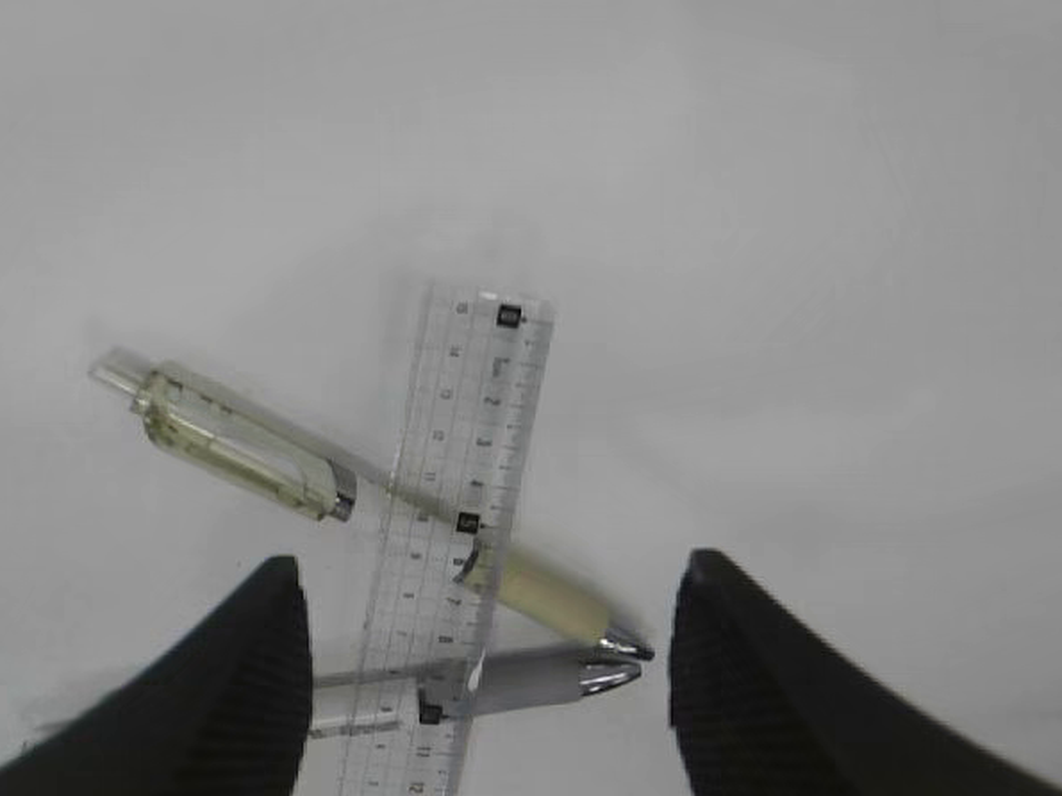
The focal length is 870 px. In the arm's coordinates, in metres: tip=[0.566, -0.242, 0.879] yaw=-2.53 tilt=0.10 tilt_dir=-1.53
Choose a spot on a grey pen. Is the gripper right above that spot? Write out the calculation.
Grey pen: pixel (531, 679)
Where the gripper would land: (460, 382)
Gap right in the image ≈ 0.017 m
Gap up in the image ≈ -0.075 m
Image right, in the arm's axes = (cos(yaw), sin(yaw)) = (cos(-2.53), sin(-2.53)) = (-0.819, -0.574)
Image up, in the arm's axes = (-sin(yaw), cos(yaw)) = (0.574, -0.819)
Move = gap right × image right + gap up × image up = 0.017 × (-0.819, -0.574) + (-0.075) × (0.574, -0.819) = (-0.057, 0.052) m
New position = tip + move = (0.566, -0.242) + (-0.057, 0.052) = (0.509, -0.190) m
Distance to move = √((-0.057)² + 0.052²) = 0.077 m
Lined up (within 0.02 m)? 0.077 ≥ 0.02, so no
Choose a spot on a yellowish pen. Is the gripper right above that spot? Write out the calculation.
Yellowish pen: pixel (232, 439)
Where the gripper would land: (460, 382)
Gap right in the image ≈ -0.051 m
Gap up in the image ≈ -0.012 m
Image right, in the arm's axes = (cos(yaw), sin(yaw)) = (cos(-2.53), sin(-2.53)) = (-0.819, -0.574)
Image up, in the arm's axes = (-sin(yaw), cos(yaw)) = (0.574, -0.819)
Move = gap right × image right + gap up × image up = -0.051 × (-0.819, -0.574) + (-0.012) × (0.574, -0.819) = (0.035, 0.039) m
New position = tip + move = (0.566, -0.242) + (0.035, 0.039) = (0.601, -0.203) m
Distance to move = √(0.035² + 0.039²) = 0.052 m
Lined up (within 0.02 m)? 0.052 ≥ 0.02, so no
